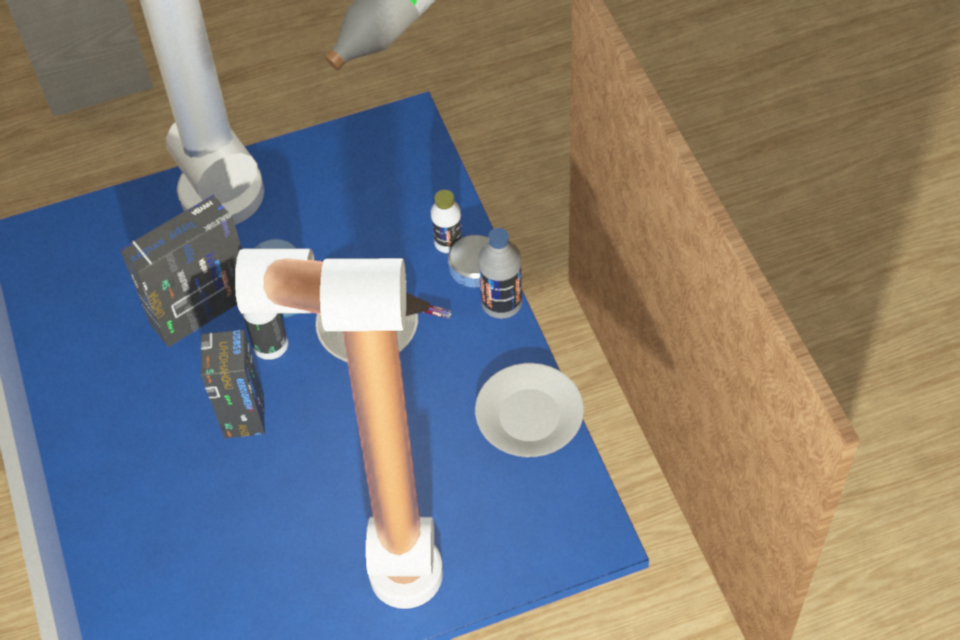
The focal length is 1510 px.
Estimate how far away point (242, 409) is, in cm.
221.3
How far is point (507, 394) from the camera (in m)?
2.295
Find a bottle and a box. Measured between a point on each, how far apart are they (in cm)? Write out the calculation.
Bottle: pixel (500, 275), depth ≈ 228.3 cm
Box: pixel (232, 383), depth ≈ 215.2 cm
Offset across the image ≈ 41.4 cm
Depth offset = 228.3 − 215.2 = 13.1 cm
Straight-line distance = √(offset across the image² + depth offset²) = √(41.4² + 13.1²) = 43.4 cm
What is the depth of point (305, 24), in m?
3.784
